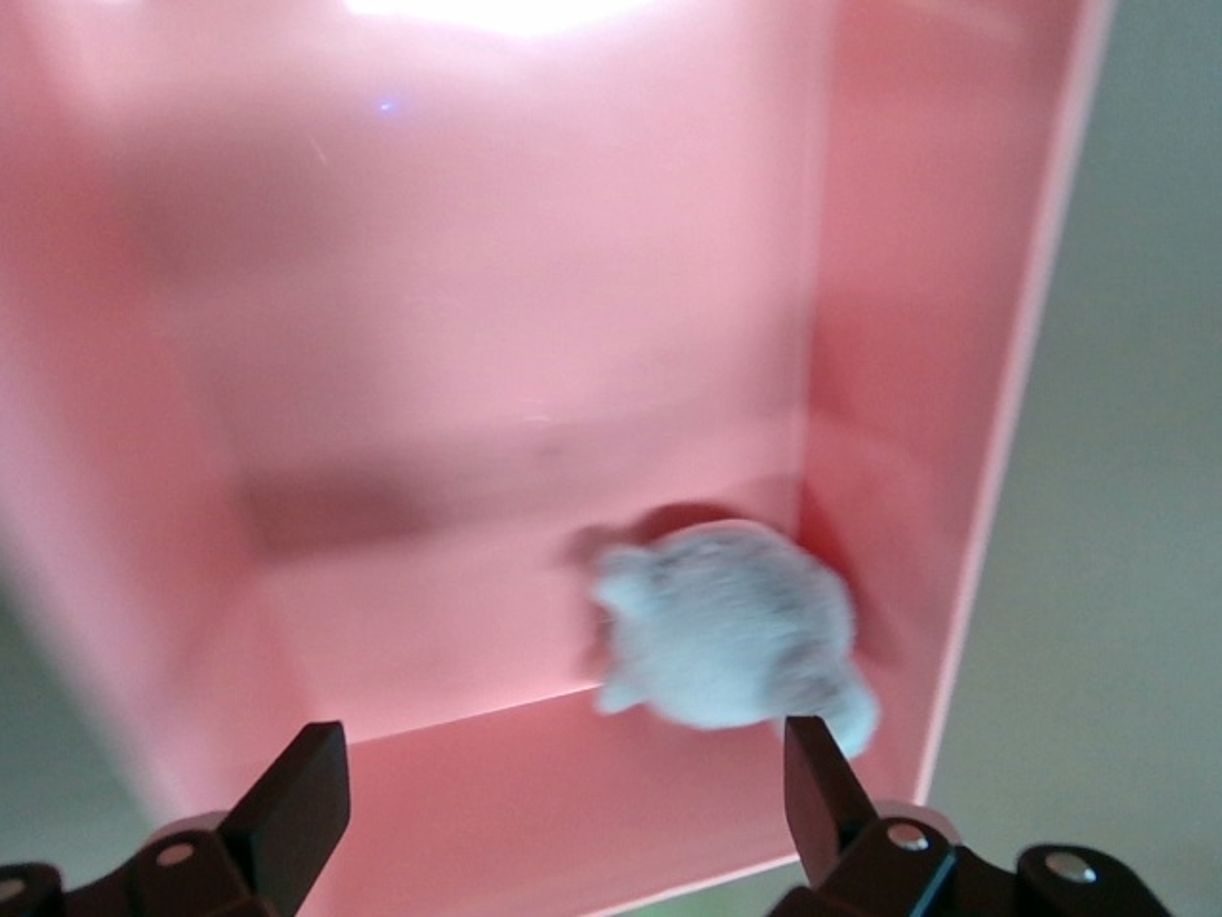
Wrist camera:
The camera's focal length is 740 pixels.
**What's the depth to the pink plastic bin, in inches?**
About 9.5 in.

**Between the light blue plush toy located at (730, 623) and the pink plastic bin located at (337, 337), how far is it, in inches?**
About 6.5 in.

